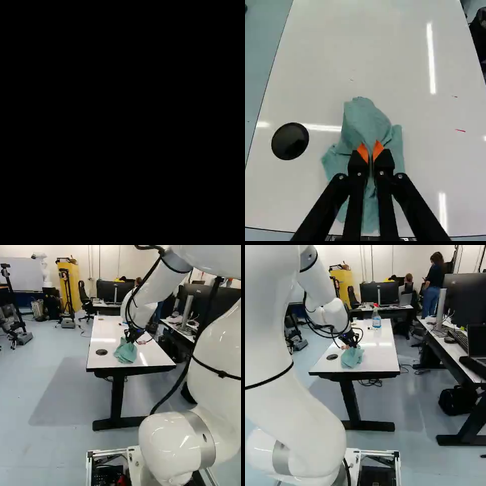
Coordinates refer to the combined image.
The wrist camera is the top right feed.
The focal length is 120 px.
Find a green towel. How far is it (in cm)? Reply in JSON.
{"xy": [366, 120], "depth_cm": 18.5}
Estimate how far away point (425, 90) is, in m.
0.316
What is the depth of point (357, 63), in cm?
33.8
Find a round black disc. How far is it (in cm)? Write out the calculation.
Pixel: (290, 141)
Edges: (271, 141), (308, 141)
Size in the image = 308 - 271 = 37 px
Physical size ≈ 8.9 cm
Distance = focal length · physical size / size in the image = 120 · 8.9 / 37 = 28.9 cm
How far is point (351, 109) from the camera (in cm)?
19.4
